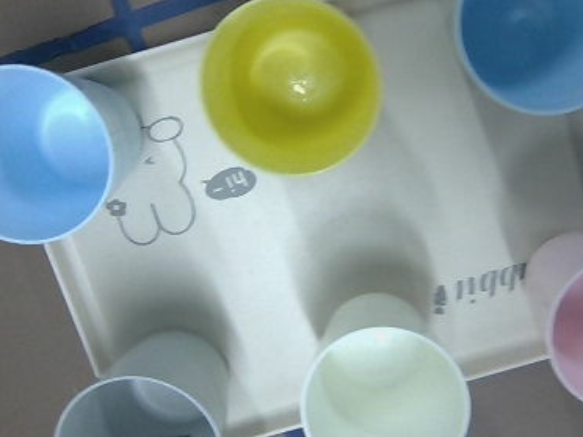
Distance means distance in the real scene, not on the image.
Measured point to point, the spot at pixel <395, 295> and the spot at pixel <442, 340> are 3.8 cm apart.
Measured from the camera, the spot at pixel <442, 340> is 40.5 cm away.
The spot at pixel <369, 223> appears at a camera distance of 39.4 cm.
From the lens, the spot at pixel <395, 295> is about 40.2 cm away.
From the lens, the spot at pixel <21, 331> is about 42.2 cm away.
